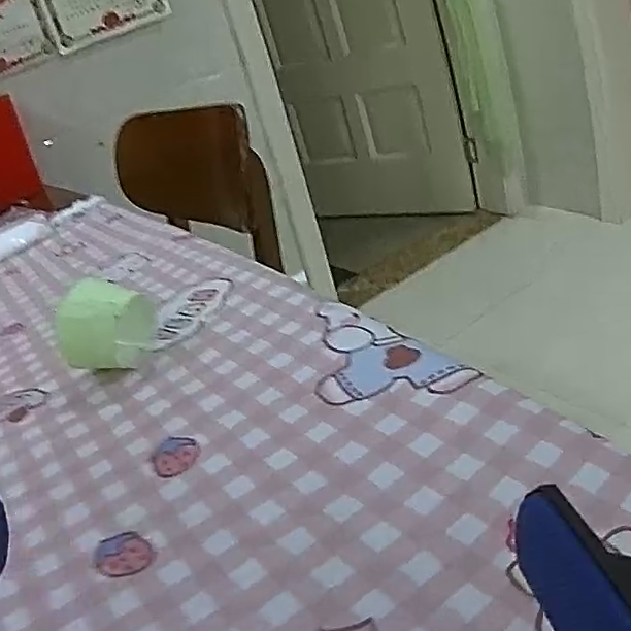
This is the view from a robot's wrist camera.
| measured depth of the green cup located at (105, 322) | 39.0 cm |
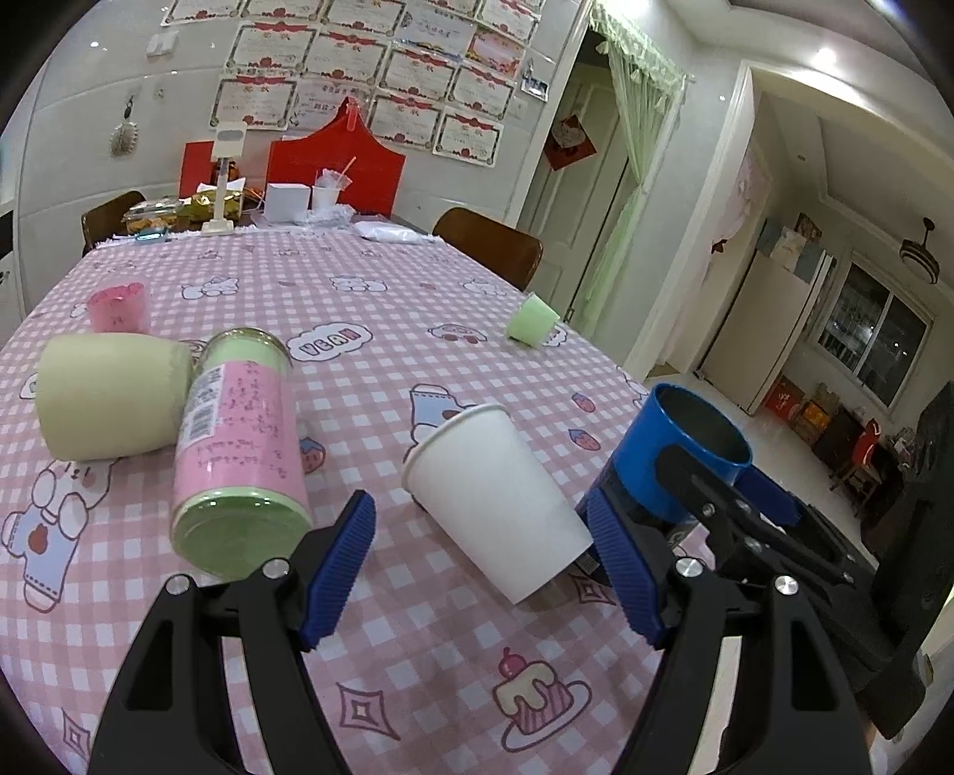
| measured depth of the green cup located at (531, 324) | 42.2 cm |
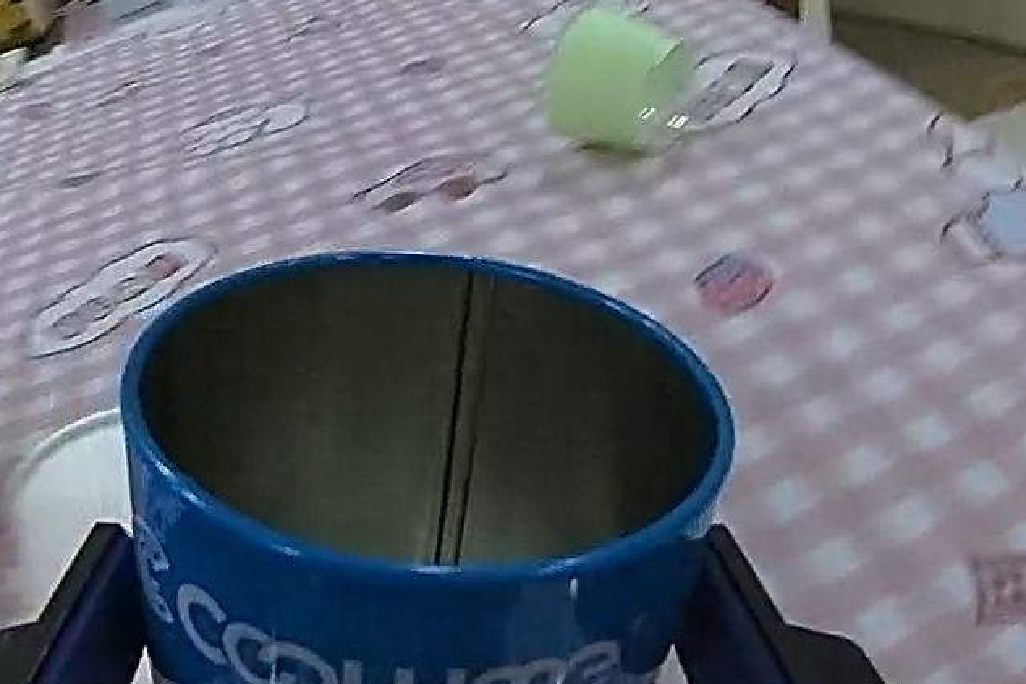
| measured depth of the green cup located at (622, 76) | 39.5 cm |
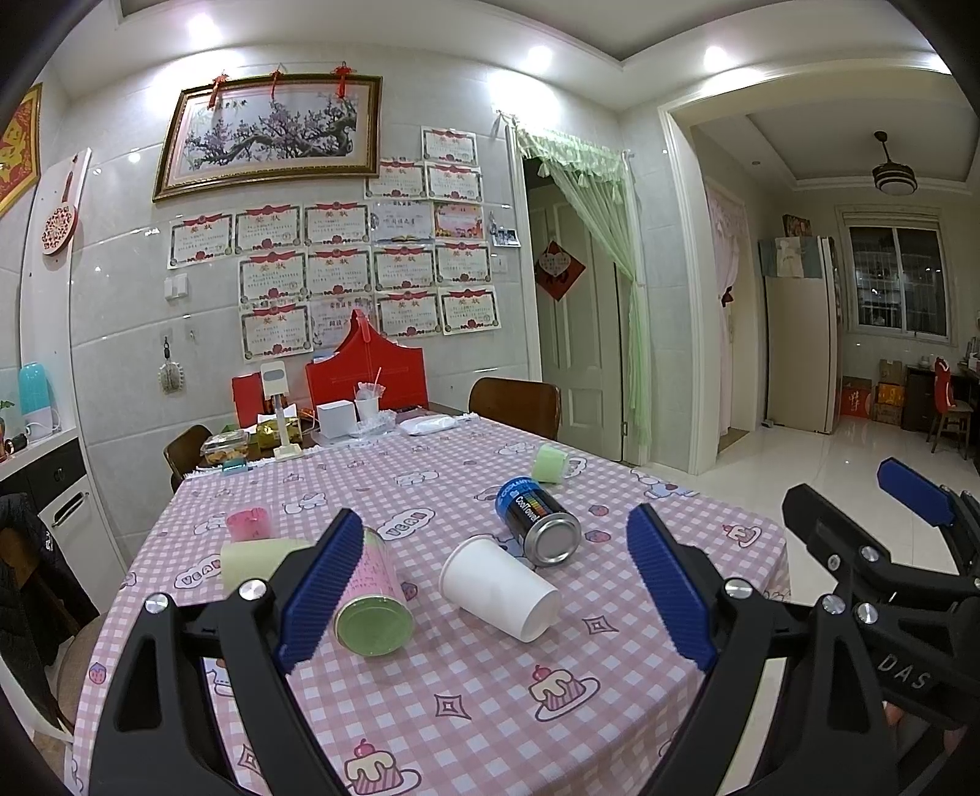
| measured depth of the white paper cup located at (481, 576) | 28.9 cm |
